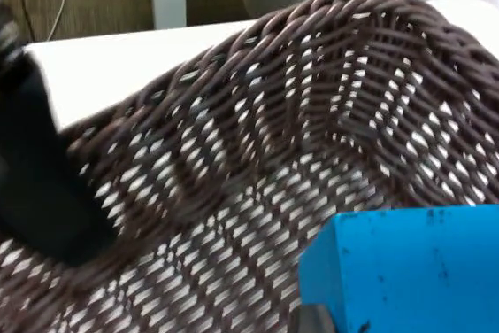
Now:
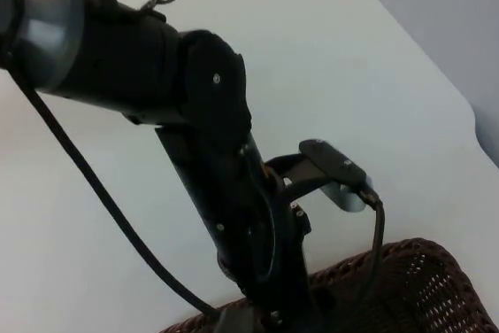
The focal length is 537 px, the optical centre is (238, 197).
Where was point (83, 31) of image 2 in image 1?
moved
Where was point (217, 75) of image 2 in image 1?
moved
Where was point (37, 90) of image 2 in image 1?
moved
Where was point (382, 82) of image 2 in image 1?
out of view
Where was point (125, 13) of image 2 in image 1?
moved
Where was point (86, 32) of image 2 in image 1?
moved
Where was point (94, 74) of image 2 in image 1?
moved
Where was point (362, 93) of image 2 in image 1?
out of view
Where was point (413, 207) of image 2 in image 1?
out of view
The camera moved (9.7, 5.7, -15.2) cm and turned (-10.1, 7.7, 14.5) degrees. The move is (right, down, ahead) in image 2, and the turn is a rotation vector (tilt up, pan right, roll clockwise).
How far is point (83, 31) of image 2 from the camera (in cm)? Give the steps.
In image 1: it moved, so can't triangulate
Depth by eye ~ 26.3 cm
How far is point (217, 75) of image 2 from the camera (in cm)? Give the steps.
In image 1: it moved, so can't triangulate
Depth by eye ~ 31.1 cm
